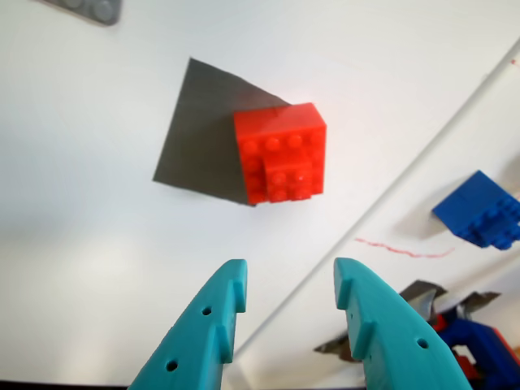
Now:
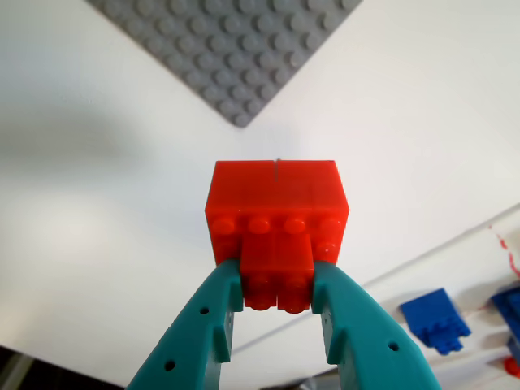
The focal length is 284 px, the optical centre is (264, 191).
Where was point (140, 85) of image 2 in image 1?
out of view
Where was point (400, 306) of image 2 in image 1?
[432, 211]
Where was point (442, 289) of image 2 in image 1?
[478, 172]
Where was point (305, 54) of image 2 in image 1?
out of view
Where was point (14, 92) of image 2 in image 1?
out of view
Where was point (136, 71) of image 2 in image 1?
out of view
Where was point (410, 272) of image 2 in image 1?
[431, 163]
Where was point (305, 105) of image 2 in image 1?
out of view
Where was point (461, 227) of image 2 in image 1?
[476, 74]
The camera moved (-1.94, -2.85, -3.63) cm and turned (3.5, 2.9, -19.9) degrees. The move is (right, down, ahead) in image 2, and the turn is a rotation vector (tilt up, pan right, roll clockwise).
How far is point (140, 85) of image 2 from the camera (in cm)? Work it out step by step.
Same point in image 1: out of view, so can't triangulate
Estimated depth ≈ 10.5 cm
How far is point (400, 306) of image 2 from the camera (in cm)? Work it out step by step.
Same point in image 1: (432, 211)
Lens distortion: small
Without the rotation = (432, 211) rotated by (-3.5, -2.9, 19.9) degrees = (396, 280)
Parallax in y = 280 - 306 = -26 px
Pixels from centre = 280 - 191 = 89 px
Depth = (focal length × move down - pixels from centre × move ahead) / parallax = (284 × (-2.85) - 89 × (-3.63)) / (-26) = (-809.4 - (-323.07)) / (-26) = -486.33 / (-26) = 18.7 cm
